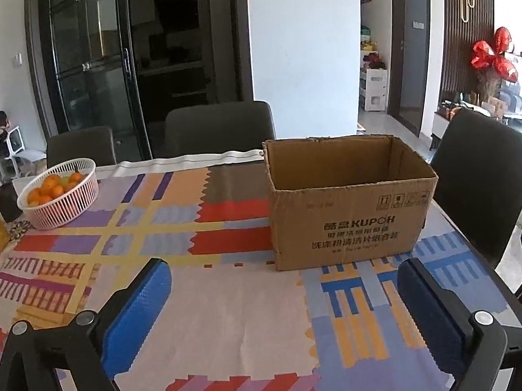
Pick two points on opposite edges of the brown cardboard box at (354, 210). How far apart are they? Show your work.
Real size ≈ 20.3 cm
Edge pixels: (348, 136), (358, 260)
Apparent size = sqrt((358 - 348)^2 + (260 - 136)^2) = 124 px
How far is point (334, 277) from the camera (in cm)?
38.6
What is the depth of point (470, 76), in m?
2.11
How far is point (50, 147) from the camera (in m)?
0.77
